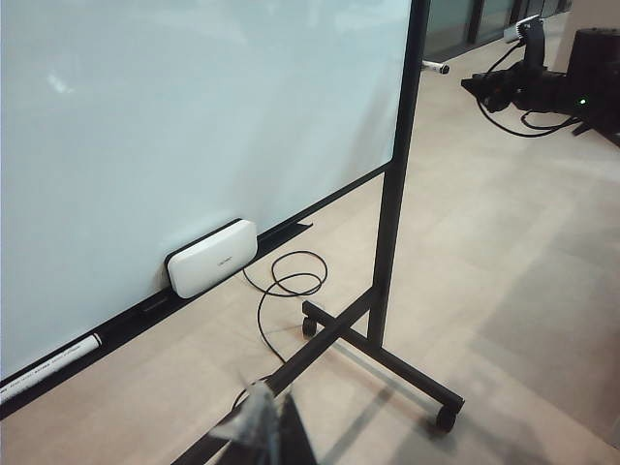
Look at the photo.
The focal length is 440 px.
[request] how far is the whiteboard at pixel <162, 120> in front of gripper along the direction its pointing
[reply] 15.6 inches
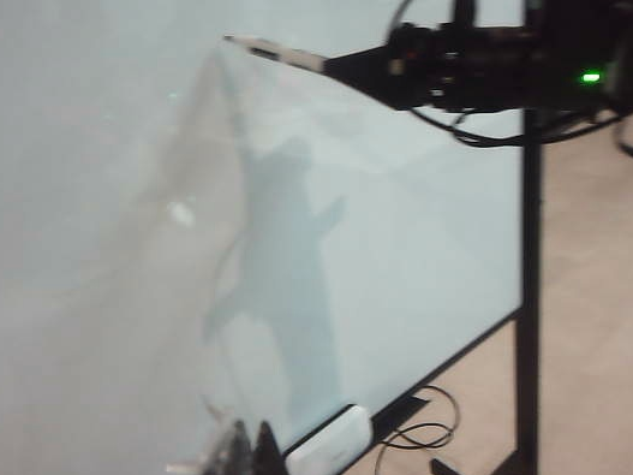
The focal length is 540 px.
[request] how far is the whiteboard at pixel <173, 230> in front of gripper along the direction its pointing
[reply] 15.1 inches
